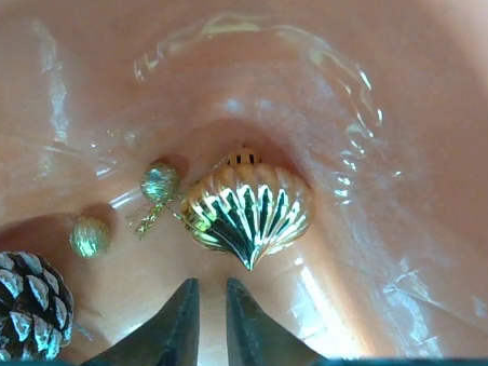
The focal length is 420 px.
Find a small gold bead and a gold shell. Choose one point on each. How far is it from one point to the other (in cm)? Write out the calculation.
Small gold bead: pixel (89, 238), depth ≈ 14.2 cm
Gold shell: pixel (247, 211), depth ≈ 12.7 cm
Difference in the image plane ≈ 5.3 cm
Depth difference = 14.2 − 12.7 = 1.5 cm
Distance = √(difference in the image plane² + depth difference²) = √(5.3² + 1.5²) = 5.5 cm
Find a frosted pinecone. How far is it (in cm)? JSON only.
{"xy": [2, 307], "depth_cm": 12.5}
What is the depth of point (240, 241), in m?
0.130
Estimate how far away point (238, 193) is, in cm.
12.6
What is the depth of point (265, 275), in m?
0.152
